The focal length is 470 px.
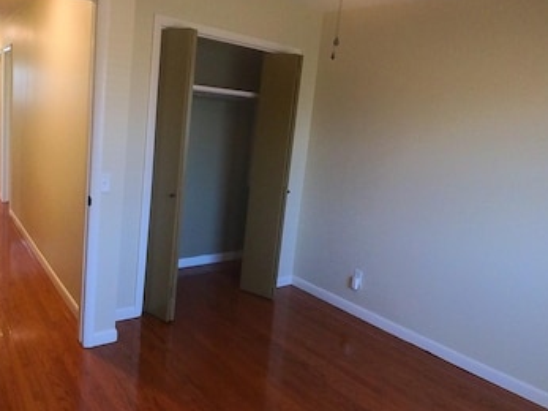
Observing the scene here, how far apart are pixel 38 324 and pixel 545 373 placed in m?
3.19

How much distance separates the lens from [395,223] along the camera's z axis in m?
3.56

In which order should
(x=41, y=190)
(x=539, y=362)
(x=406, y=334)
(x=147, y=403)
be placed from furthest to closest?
(x=41, y=190)
(x=406, y=334)
(x=539, y=362)
(x=147, y=403)

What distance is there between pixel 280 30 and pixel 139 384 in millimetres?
2745

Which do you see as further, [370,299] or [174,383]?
[370,299]

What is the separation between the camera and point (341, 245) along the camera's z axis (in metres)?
3.94

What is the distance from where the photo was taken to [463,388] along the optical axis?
3.01 meters

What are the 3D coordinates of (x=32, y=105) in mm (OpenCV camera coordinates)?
(-2366, -980, 4406)

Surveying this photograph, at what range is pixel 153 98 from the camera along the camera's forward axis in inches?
122

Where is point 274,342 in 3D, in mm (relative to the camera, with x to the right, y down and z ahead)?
(-10, 940, 3277)

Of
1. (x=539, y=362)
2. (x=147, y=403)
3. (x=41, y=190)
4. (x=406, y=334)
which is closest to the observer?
(x=147, y=403)

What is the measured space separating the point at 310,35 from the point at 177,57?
138 cm

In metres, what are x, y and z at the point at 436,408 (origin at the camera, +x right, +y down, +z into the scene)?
(0.91, 1.14, 2.76)

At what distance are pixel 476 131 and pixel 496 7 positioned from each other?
77 cm

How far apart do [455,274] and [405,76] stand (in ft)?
4.70

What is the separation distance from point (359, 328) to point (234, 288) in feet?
3.75

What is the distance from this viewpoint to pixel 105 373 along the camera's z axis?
2625 mm

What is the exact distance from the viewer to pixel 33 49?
14.1ft

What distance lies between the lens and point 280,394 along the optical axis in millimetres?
2676

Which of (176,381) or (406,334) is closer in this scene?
(176,381)

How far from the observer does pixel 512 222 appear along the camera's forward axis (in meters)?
3.01

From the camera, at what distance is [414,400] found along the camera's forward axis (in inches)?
110

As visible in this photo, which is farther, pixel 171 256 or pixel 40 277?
pixel 40 277
